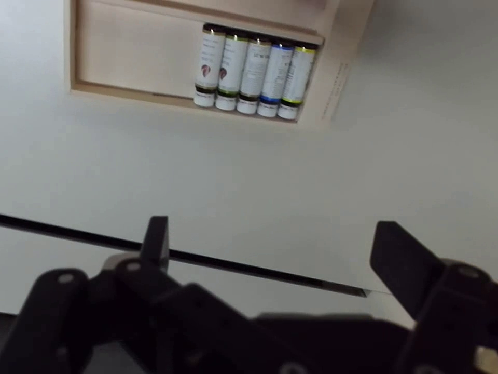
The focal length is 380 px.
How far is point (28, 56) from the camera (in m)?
0.380
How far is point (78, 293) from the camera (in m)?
0.102
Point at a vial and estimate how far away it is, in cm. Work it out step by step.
Pixel: (211, 31)
Opposite edges: (203, 106), (215, 25)
Span in pixels = √((215 - 203)² + (106 - 25)²) = 82 px
Actual span ≈ 8.0 cm
Distance from the camera = focal length × actual span / span in pixels = 380 × 8.0 / 82 = 37.1 cm
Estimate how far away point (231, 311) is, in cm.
9.0
